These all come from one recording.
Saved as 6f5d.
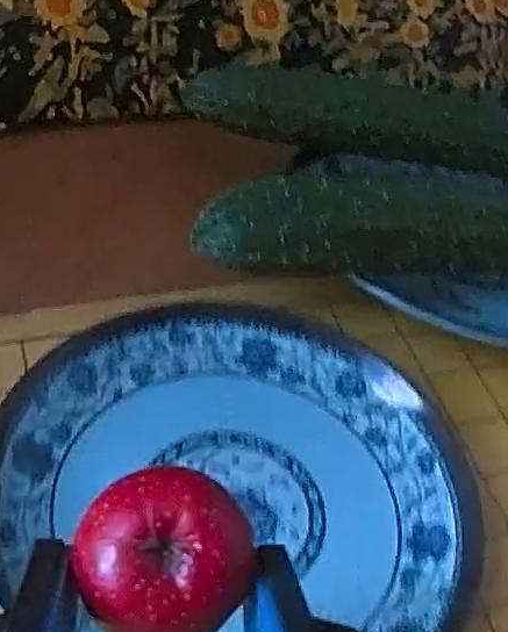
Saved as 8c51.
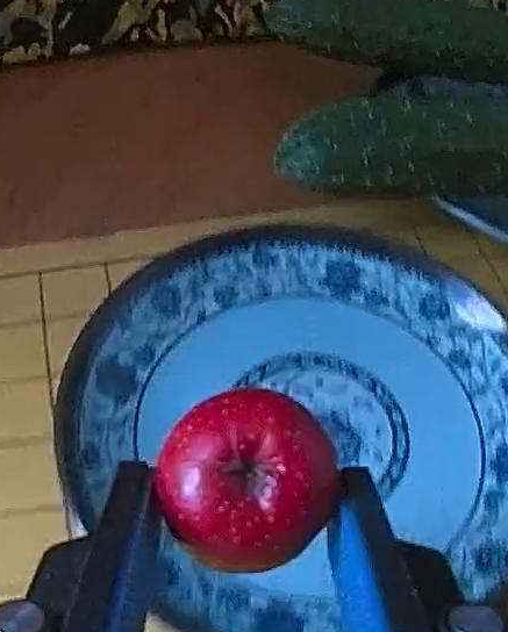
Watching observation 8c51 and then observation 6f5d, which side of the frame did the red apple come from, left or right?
right

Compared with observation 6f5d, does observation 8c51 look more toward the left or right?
left

